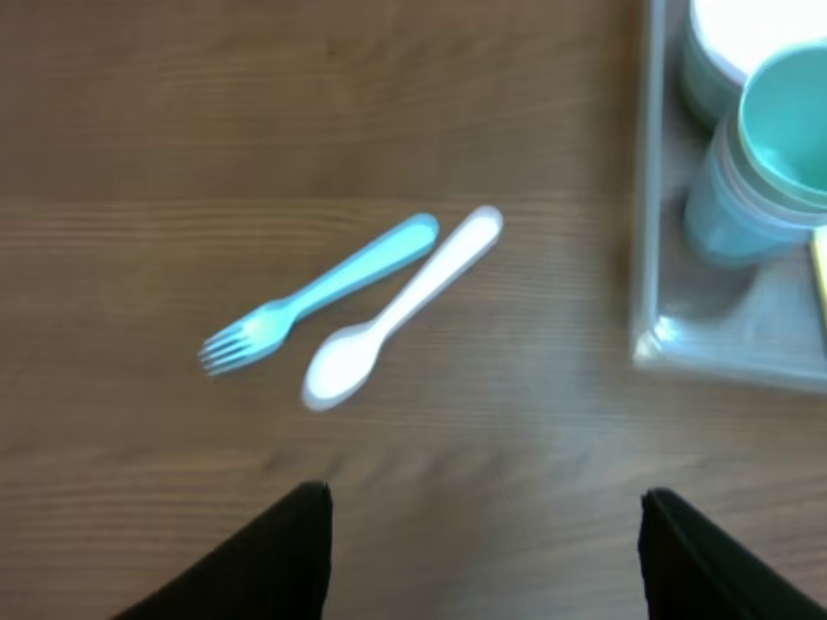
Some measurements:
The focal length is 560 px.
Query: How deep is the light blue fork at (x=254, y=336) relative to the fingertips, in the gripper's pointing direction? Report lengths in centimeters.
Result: 22.9 centimeters
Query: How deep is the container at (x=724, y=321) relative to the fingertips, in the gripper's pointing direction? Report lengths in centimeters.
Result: 23.1 centimeters
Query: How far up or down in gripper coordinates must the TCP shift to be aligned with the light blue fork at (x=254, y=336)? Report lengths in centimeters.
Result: down: 9.2 centimeters
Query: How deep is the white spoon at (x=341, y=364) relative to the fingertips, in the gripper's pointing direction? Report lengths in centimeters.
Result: 21.8 centimeters
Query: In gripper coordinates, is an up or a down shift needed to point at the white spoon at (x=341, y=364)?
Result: down
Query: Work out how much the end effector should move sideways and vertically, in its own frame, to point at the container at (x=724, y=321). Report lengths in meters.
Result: right: 0.141 meters, down: 0.082 meters
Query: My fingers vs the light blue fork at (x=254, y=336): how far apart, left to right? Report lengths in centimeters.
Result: left: 14.5 centimeters
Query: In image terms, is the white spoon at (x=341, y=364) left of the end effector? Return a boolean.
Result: true
